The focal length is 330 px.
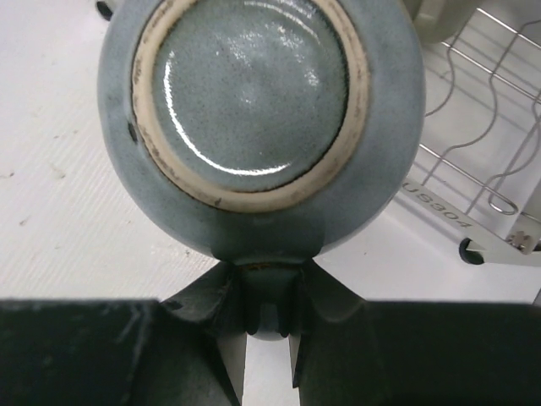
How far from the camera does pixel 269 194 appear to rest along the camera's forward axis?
0.09m

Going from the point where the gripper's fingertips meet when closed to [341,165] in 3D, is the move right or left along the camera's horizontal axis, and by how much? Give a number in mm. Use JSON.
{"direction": "right", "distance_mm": 20}

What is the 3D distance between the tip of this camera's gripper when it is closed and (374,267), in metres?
0.16

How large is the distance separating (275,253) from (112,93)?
0.198ft

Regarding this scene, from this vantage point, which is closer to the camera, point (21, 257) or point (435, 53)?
point (21, 257)

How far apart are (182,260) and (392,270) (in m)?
0.17

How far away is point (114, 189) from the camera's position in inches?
10.86

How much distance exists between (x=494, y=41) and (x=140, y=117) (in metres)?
0.35

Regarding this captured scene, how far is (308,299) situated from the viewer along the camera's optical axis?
7.9cm

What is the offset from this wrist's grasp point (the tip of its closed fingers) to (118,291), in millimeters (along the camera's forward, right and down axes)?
(118, -124, 53)

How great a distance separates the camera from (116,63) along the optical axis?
0.269ft

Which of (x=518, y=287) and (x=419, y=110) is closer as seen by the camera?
(x=419, y=110)

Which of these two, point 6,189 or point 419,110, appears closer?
point 419,110

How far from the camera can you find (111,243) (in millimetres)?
271

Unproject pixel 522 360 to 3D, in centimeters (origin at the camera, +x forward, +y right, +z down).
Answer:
(3.1, 2.4, 1.5)

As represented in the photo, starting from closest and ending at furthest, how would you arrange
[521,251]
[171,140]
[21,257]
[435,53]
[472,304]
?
[472,304]
[171,140]
[521,251]
[21,257]
[435,53]

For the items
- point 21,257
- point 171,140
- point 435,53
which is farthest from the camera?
point 435,53

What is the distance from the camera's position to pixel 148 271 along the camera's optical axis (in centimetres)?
27.0

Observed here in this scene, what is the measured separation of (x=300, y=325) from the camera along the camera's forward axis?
0.140 ft

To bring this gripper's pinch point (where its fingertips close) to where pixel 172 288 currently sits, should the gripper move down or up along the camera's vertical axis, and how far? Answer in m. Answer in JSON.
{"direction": "down", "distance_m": 0.051}

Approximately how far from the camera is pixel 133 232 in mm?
273

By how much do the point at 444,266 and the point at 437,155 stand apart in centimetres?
9.6

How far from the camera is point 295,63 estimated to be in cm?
8.2

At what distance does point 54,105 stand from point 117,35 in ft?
0.83

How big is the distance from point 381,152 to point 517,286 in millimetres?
273

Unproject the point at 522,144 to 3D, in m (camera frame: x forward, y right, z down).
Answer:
(0.286, 0.221, -0.054)

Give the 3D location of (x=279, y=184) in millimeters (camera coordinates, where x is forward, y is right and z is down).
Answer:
(85, 2, -5)
